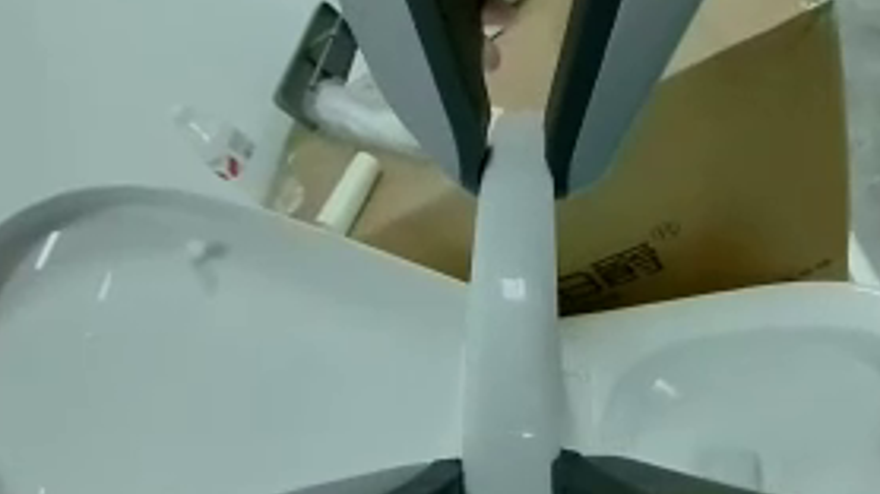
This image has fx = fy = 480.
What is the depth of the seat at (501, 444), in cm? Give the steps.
Real size ≈ 2.3 cm
Opposite edges: (463, 444), (558, 444)
Size in the image = 558 - 463 = 95 px
Distance = focal length · real size / size in the image = 480 · 2.3 / 95 = 11.6 cm
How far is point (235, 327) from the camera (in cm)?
37.4
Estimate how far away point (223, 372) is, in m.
0.35
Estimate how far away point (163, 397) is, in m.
0.31
